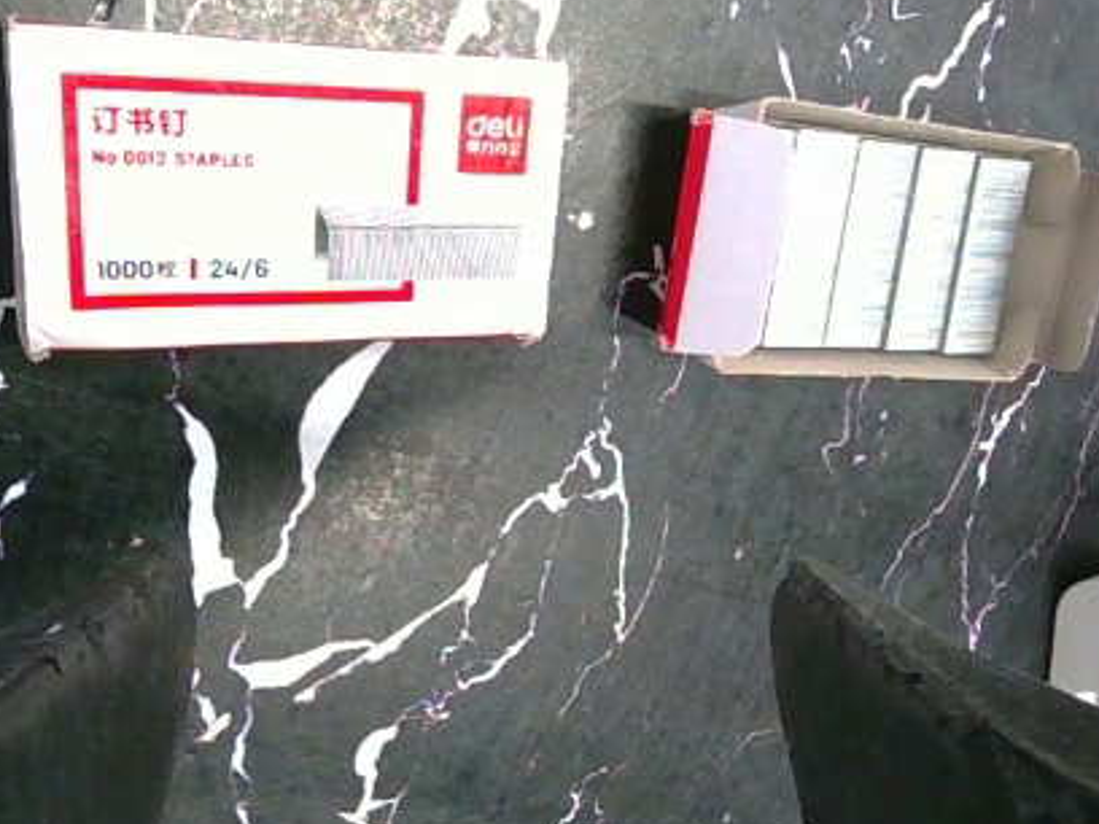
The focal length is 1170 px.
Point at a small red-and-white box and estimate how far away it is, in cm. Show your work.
Pixel: (276, 189)
Edges: (15, 187), (552, 229)
Span in the image = sqrt((552 - 15)^2 + (229 - 187)^2) = 539 px
Actual span ≈ 6.7 cm
Distance from the camera = focal length * actual span / span in the image = 1170 * 6.7 / 539 = 14.5 cm
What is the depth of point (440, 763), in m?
0.198
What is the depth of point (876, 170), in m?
0.189
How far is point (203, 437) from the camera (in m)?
0.164
